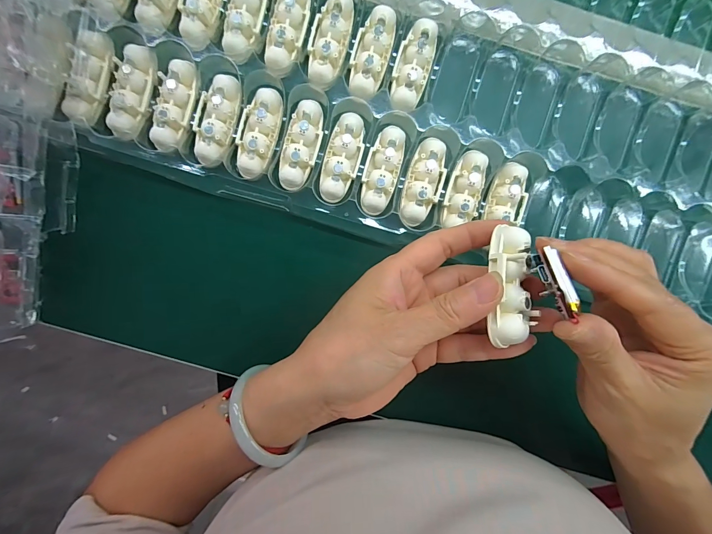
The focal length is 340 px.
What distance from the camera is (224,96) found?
230mm

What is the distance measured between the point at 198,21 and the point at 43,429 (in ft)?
4.67

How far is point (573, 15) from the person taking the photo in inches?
9.63

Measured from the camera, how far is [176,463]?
223 mm

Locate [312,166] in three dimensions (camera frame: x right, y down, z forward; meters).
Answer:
(-0.032, -0.073, 0.245)

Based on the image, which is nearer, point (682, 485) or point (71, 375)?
point (682, 485)

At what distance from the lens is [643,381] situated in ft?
0.57

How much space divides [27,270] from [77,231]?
0.04m

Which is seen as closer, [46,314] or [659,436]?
[659,436]

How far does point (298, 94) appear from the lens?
23.5 cm

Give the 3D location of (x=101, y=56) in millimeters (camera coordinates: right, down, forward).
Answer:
(-177, -146, 226)

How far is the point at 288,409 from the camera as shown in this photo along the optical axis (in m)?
0.19

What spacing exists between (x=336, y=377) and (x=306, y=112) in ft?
0.58

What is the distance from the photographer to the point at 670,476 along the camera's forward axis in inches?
7.60

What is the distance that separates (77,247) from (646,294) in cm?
33.8

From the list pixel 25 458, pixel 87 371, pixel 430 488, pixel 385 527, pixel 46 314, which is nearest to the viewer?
pixel 385 527

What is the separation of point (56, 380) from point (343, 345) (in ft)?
4.09

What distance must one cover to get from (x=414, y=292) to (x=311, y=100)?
15.3 centimetres

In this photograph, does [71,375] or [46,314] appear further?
[71,375]

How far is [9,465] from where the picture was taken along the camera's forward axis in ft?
3.55

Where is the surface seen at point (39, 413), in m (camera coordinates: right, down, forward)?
(-1.005, 0.464, 1.042)

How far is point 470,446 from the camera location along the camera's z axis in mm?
241

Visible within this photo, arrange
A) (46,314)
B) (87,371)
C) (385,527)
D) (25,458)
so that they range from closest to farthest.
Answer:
(385,527) → (46,314) → (87,371) → (25,458)
